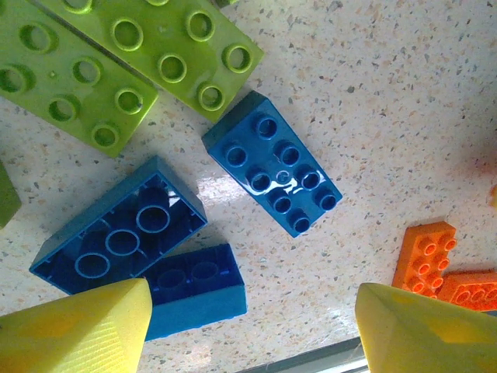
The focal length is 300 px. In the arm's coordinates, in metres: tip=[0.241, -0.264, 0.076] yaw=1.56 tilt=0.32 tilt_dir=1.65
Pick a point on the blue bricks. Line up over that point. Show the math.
Blue bricks: at (273, 174)
Where the gripper would land: (212, 201)
Offset right in the picture ≈ 0.024 m
Offset up in the picture ≈ 0.019 m
Picture right, in the arm's axes = (cos(yaw), sin(yaw)) = (cos(1.56), sin(1.56)) = (0.011, 1.000)
Picture up, in the arm's axes = (-sin(yaw), cos(yaw)) = (-1.000, 0.011)
Move = offset right × picture right + offset up × picture up = 0.024 × (0.011, 1.000) + 0.019 × (-1.000, 0.011) = (-0.019, 0.024) m
Goal = tip + move = (0.241, -0.264) + (-0.019, 0.024) = (0.222, -0.240) m
Length of the move = √((-0.019)² + 0.024²) = 0.031 m
Lined up to begin with (within 0.02 m)? 0.031 ≥ 0.02, so no
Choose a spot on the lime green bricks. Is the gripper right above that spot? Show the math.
Lime green bricks: at (107, 84)
Where the gripper would land: (212, 201)
Offset right in the picture ≈ -0.036 m
Offset up in the picture ≈ 0.059 m
Picture right, in the arm's axes = (cos(yaw), sin(yaw)) = (cos(1.56), sin(1.56)) = (0.011, 1.000)
Picture up, in the arm's axes = (-sin(yaw), cos(yaw)) = (-1.000, 0.011)
Move = offset right × picture right + offset up × picture up = -0.036 × (0.011, 1.000) + 0.059 × (-1.000, 0.011) = (-0.059, -0.035) m
Goal = tip + move = (0.241, -0.264) + (-0.059, -0.035) = (0.182, -0.299) m
Length of the move = √((-0.059)² + (-0.035)²) = 0.069 m
Lined up (within 0.02 m)? 0.069 ≥ 0.02, so no
